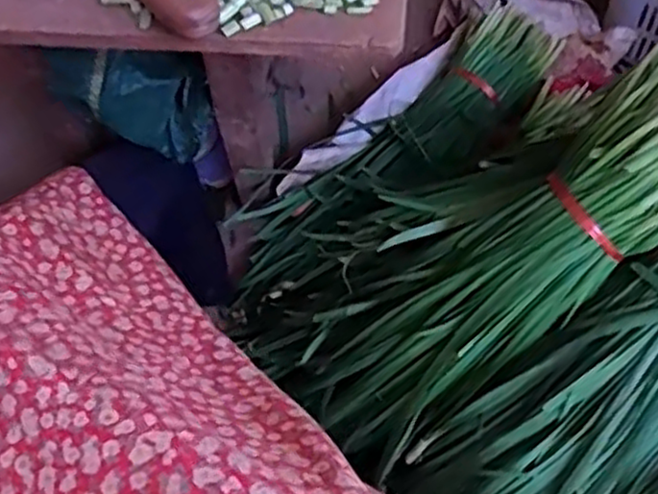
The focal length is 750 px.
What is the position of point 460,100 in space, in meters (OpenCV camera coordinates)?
(0.138, -0.154, 0.778)

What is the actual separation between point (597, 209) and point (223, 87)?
0.336 meters

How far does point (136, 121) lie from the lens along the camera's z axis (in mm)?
691

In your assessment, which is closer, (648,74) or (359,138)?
(648,74)

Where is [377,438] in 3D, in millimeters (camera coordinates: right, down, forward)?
(39, 153, 599)

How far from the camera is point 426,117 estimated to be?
0.770m

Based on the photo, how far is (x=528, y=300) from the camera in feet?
1.753

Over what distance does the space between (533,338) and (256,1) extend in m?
0.308

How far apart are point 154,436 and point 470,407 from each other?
0.295 metres

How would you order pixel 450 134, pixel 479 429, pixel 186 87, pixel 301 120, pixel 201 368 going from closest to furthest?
pixel 201 368, pixel 479 429, pixel 186 87, pixel 450 134, pixel 301 120

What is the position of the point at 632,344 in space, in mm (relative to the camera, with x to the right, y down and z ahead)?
(212, 68, 510)

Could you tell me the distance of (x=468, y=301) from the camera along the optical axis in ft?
1.808

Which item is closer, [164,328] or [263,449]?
[263,449]

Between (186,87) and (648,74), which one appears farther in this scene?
(186,87)

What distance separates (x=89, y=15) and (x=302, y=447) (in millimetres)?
301

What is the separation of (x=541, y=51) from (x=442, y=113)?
0.142m

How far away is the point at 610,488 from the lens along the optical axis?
20.50 inches

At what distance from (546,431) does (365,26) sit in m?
0.303

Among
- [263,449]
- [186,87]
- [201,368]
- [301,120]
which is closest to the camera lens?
[263,449]

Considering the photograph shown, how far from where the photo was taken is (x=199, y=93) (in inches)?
26.43

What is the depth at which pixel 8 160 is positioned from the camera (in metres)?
0.970

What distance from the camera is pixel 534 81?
2.614 ft

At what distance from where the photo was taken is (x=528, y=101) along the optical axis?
2.589 feet
